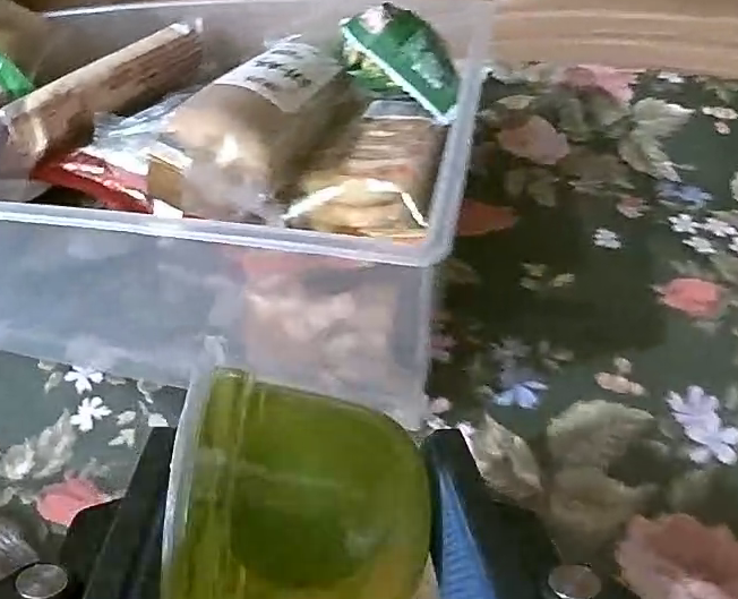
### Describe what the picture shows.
A gripper holds a translucent green item in front of a clear plastic bin of packaged goods, which sits on a dark floral cloth.

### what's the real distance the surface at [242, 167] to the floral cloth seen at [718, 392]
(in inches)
6.2 inches

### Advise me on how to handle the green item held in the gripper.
Grip it gently and evenly so that its clear, thin-looking casing isn't squashed.

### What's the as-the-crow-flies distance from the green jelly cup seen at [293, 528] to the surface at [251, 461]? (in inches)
0.4 inches

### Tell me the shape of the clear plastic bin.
Rectangular with an open top

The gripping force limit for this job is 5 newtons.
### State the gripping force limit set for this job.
The gripping force limit is 5 newtons.

